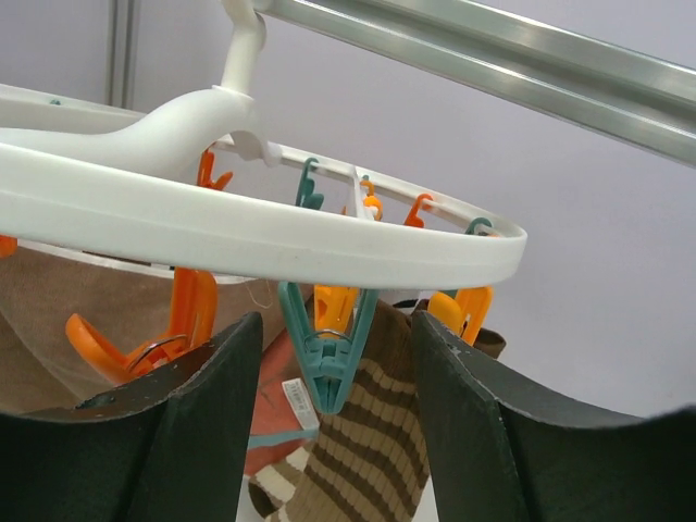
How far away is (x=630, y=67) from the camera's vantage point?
0.155 m

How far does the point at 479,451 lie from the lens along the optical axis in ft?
0.257

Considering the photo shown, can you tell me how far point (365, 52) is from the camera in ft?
1.740

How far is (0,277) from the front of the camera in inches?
9.79

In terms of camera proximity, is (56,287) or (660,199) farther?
(660,199)

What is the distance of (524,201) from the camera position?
0.503 metres

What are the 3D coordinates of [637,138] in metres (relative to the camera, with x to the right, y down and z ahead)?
(0.111, -0.048, 0.162)

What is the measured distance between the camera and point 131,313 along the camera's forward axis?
30.9 centimetres

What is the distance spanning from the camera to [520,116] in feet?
1.565

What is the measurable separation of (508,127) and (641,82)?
35.0 cm

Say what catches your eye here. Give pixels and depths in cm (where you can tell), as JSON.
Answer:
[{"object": "empty teal clip", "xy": [326, 359]}, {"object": "striped sock", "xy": [364, 457], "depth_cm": 24.0}]

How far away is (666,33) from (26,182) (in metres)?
0.539

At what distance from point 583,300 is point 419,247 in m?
0.480

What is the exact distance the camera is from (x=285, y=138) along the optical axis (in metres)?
0.620

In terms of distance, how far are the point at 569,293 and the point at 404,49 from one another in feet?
1.408

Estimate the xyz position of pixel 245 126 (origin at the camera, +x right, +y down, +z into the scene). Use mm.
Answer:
(-55, -74, 228)

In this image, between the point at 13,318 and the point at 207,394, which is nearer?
the point at 207,394

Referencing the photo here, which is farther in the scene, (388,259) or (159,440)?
(388,259)
